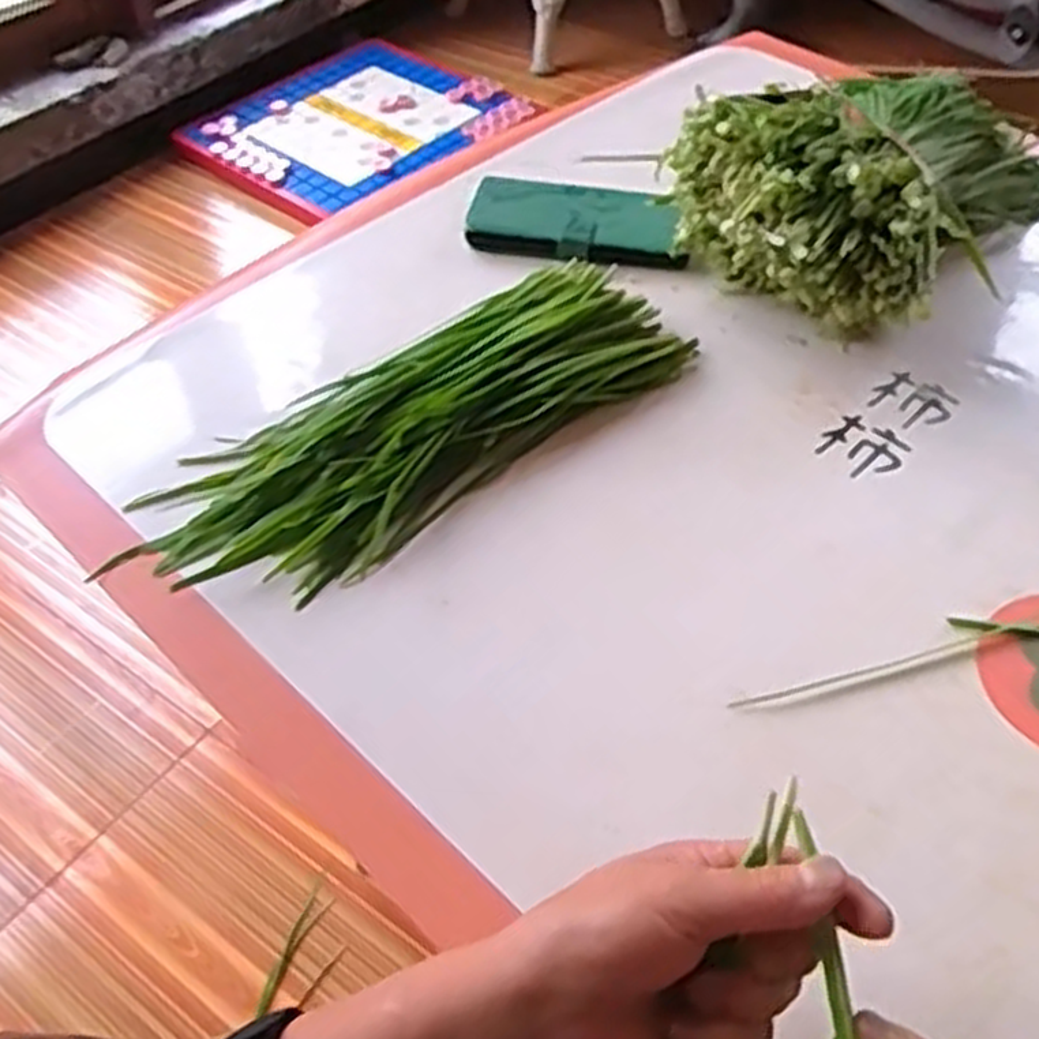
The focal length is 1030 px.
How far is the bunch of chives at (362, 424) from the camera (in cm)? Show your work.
Opposite edges: (88, 580), (629, 294)
Real size ≈ 36.7 cm
Size in pixels = √((629 − 88)² + (580 − 294)²) = 612 px
Depth = focal length × real size / size in pixels = 1030 × 36.7 / 612 = 61.8 cm
